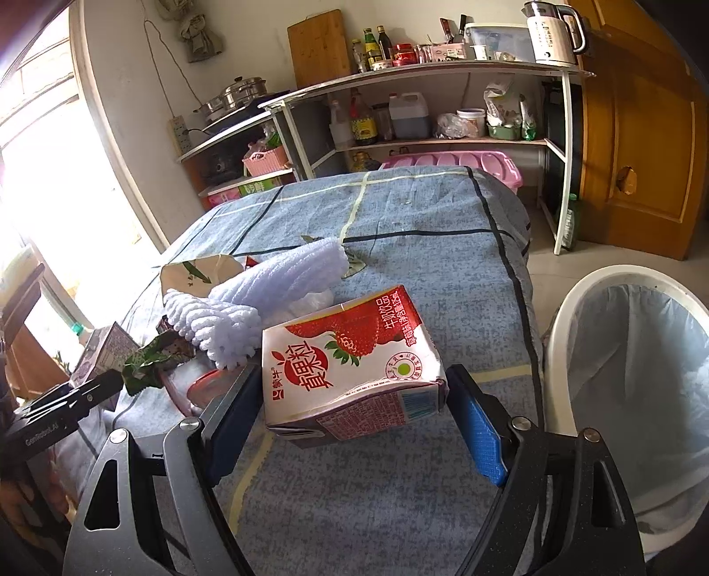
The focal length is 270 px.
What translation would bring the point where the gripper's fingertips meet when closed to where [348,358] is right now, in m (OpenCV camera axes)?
(-0.003, -0.013, -0.023)

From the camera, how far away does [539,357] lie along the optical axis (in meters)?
0.138

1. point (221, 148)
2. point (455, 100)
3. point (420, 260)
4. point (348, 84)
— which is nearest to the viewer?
point (420, 260)

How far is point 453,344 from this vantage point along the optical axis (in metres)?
0.164

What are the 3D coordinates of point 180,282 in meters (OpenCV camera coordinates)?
(-0.179, -0.016, 0.243)

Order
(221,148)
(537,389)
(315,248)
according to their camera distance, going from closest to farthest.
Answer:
(537,389) → (315,248) → (221,148)

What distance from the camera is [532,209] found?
1.079 m

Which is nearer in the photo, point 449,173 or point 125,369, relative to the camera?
point 125,369

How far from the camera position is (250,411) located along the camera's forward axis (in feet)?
0.307

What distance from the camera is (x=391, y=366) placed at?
9.9 centimetres

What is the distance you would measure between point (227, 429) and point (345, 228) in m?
0.259

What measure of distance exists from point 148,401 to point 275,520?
0.574ft

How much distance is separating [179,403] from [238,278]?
0.327 feet

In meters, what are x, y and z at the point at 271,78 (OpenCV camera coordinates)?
(-0.439, -1.193, 1.076)

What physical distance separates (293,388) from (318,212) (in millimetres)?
300

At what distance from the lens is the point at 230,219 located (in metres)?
0.456

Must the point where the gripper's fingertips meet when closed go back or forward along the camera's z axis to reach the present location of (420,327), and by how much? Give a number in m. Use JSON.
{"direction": "back", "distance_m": 0.024}

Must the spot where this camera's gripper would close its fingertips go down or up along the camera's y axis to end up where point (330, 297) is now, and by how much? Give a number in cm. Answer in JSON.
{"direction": "up", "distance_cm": 3.7}

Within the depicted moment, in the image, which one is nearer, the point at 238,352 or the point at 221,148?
the point at 238,352

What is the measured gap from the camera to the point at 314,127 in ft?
3.405

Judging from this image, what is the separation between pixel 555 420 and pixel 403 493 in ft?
0.294

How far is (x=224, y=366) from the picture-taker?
13.7cm

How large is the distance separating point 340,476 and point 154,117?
163.3 cm

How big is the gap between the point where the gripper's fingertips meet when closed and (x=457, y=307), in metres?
0.093

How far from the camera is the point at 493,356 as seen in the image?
0.149 m

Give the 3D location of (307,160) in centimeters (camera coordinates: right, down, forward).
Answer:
(-18.6, -56.8, 101.6)

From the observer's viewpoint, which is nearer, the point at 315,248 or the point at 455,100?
the point at 315,248
